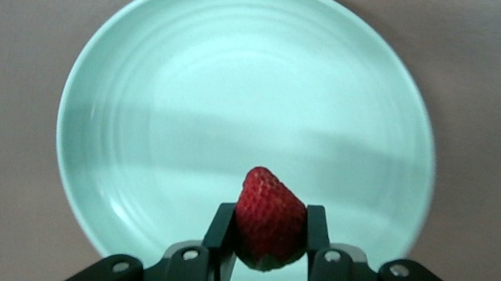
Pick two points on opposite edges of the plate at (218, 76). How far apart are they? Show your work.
Real span: about 19.3 cm
Opposite edges: (58, 118), (430, 123)
Span in pixels = sqrt((430 - 58)^2 + (123 - 118)^2) = 372 px
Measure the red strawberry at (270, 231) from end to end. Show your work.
Real span: about 3.6 cm
Opposite edges: (270, 172), (270, 269)
Span in pixels = 269 - 172 = 97 px
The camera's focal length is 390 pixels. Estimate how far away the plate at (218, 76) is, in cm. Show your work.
Distance = focal length * real span / span in pixels = 390 * 19.3 / 372 = 20.2 cm
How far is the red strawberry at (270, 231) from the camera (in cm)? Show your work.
Distance = focal length * real span / span in pixels = 390 * 3.6 / 97 = 14.5 cm
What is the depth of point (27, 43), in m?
0.217
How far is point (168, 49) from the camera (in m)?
0.206
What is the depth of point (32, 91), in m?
0.224
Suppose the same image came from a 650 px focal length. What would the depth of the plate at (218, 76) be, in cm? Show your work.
Distance = focal length * real span / span in pixels = 650 * 19.3 / 372 = 33.7 cm
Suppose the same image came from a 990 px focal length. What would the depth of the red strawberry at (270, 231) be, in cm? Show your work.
Distance = focal length * real span / span in pixels = 990 * 3.6 / 97 = 36.7 cm
